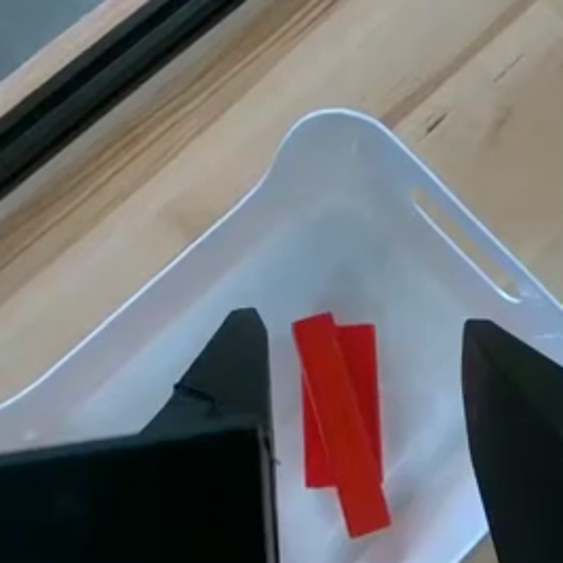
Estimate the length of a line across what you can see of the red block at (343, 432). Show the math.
True size ≈ 8.3 cm
Edge pixels: (310, 317), (372, 529)
Apparent size = √((372 - 310)² + (529 - 317)²) = 221 px
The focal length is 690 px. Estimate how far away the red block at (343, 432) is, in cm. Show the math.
Distance = focal length · true size / apparent size = 690 · 8.3 / 221 = 25.9 cm
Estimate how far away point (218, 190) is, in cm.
30.5
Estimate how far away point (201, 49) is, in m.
0.318
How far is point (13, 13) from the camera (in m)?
1.153
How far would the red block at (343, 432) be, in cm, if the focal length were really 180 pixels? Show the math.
Distance = focal length · true size / apparent size = 180 · 8.3 / 221 = 6.8 cm
